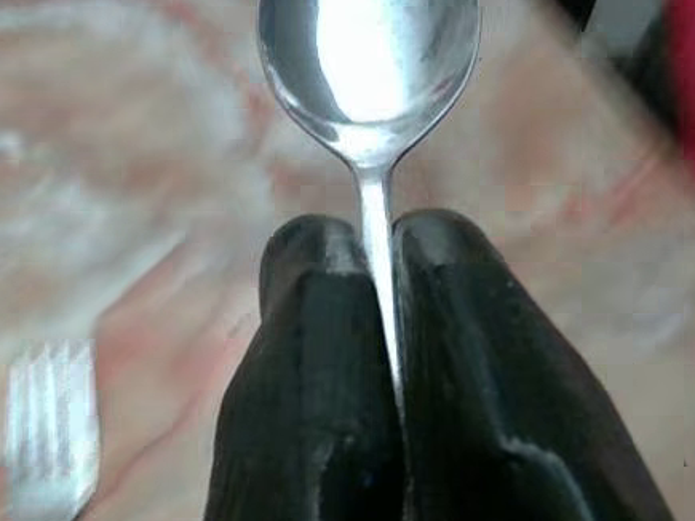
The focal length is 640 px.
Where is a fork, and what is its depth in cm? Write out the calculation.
Pixel: (53, 435)
Edges: (8, 480), (96, 480)
Apparent size = 96 - 8 = 88 px
Real size ≈ 2.5 cm
Distance from the camera = focal length * real size / apparent size = 640 * 2.5 / 88 = 18.2 cm
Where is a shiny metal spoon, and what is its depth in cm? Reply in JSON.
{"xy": [368, 21], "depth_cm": 11.6}
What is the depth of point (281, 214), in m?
0.266
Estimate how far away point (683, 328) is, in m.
0.225
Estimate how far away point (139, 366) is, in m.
0.212
